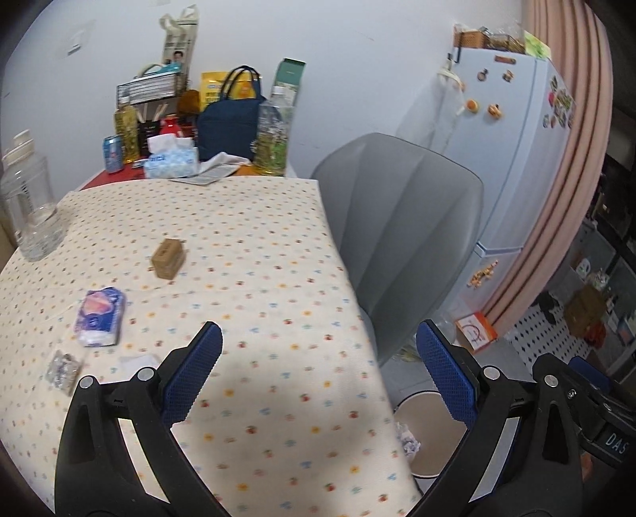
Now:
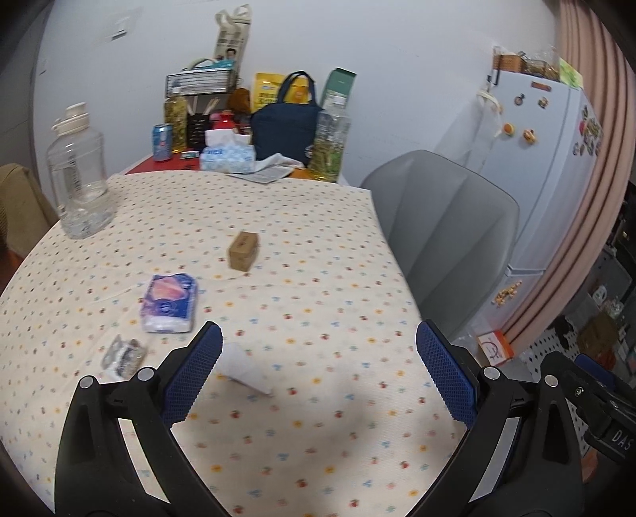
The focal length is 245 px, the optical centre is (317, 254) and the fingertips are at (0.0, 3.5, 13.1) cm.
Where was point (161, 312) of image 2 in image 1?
[90, 327]
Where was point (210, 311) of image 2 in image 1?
[135, 323]
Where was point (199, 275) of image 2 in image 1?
[128, 287]
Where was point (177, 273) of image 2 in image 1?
[106, 287]
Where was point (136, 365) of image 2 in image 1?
[72, 377]
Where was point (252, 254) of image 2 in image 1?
[175, 261]
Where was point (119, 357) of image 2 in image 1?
[57, 371]
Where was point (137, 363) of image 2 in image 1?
[73, 376]
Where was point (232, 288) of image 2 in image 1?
[156, 298]
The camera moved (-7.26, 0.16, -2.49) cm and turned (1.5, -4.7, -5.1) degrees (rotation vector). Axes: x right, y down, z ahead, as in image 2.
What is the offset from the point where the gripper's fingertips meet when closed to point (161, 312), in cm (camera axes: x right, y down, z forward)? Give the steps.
Same point in image 1: (90, 327)
Lens distortion: too large to triangulate
Depth ≈ 20.5 cm
Right of the camera ≈ -15.7 cm
Down from the camera ≈ 5.9 cm
Offset = (right, down, depth) - fingertips = (-15.7, 5.9, 20.5) - (0.0, 3.5, 13.1) = (-15.7, 2.4, 7.4) cm
Is that point where the fingertips would close? no
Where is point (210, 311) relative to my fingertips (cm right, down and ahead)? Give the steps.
Same point in image 1: (135, 323)
Lens distortion: too large to triangulate
Depth ≈ 24.6 cm
Right of the camera ≈ -11.7 cm
Down from the camera ≈ 6.3 cm
Offset = (right, down, depth) - fingertips = (-11.7, 6.3, 24.6) - (0.0, 3.5, 13.1) = (-11.7, 2.8, 11.5) cm
Is that point where the fingertips would close? no
